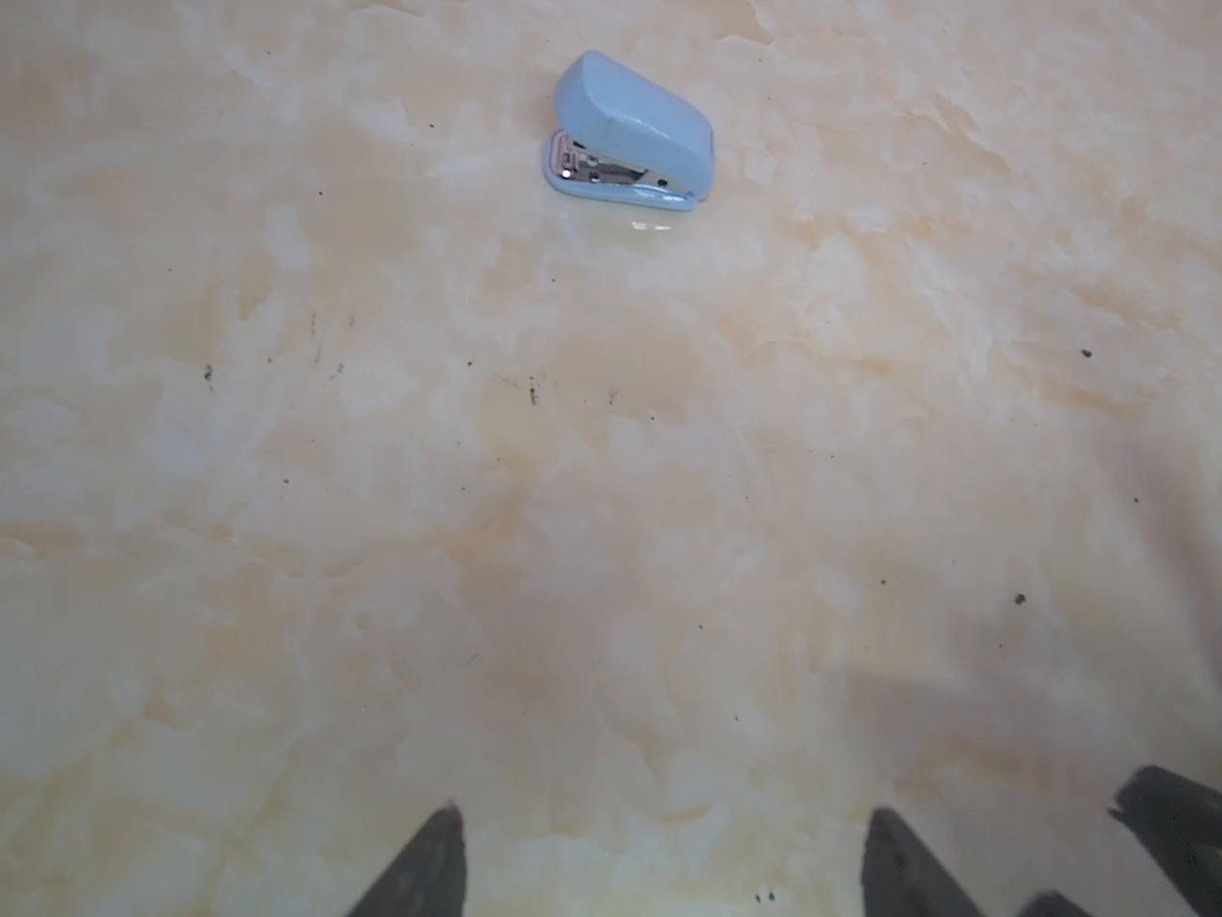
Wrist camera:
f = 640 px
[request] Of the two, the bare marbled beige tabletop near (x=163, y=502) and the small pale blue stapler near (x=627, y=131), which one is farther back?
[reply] small pale blue stapler
